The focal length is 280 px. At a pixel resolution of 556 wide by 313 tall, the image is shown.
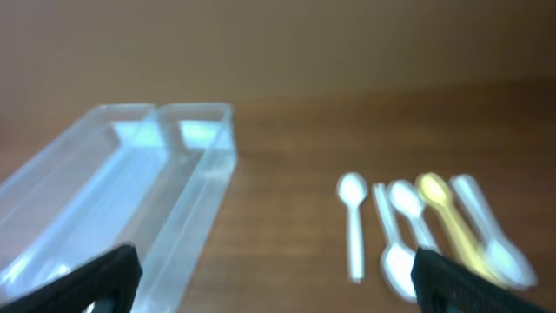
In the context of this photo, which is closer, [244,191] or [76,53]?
[244,191]

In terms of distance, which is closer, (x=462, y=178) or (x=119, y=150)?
(x=462, y=178)

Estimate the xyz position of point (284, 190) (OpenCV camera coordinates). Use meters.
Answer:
(0.014, 0.054, 0.432)

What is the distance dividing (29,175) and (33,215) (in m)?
0.058

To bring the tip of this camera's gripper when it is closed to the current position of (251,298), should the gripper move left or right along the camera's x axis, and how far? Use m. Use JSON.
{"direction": "left", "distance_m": 0.027}

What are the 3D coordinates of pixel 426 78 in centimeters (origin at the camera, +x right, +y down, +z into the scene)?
(31.6, -16.1, 58.8)

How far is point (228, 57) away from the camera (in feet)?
1.911

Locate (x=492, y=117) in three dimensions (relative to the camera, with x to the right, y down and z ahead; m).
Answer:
(0.389, -0.068, 0.501)

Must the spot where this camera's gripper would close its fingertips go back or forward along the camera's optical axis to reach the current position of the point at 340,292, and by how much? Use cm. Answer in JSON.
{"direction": "forward", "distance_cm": 21.3}

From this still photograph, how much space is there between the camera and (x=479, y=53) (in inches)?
21.48

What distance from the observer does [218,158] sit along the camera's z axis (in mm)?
437

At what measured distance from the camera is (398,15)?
508 mm

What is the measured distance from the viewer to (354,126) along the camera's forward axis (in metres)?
0.531

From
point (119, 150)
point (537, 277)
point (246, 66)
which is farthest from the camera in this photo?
point (246, 66)

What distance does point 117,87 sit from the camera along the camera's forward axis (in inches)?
25.39

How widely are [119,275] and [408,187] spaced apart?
0.402 m

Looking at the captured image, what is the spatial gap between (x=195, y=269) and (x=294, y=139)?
27.8 cm

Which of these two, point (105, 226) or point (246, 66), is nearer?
point (105, 226)

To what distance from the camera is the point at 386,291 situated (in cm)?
30.2

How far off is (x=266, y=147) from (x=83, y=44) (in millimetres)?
443

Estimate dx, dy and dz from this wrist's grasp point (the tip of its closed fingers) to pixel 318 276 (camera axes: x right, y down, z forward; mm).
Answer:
(50, 105, 230)

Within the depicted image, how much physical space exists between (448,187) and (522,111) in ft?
0.847

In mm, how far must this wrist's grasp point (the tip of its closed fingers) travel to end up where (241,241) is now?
292

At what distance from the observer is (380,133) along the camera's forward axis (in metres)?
0.506

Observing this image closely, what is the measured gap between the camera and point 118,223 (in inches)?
16.63

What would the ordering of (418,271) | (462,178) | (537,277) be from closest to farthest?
(418,271), (537,277), (462,178)

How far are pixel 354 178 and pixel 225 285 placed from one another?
236mm
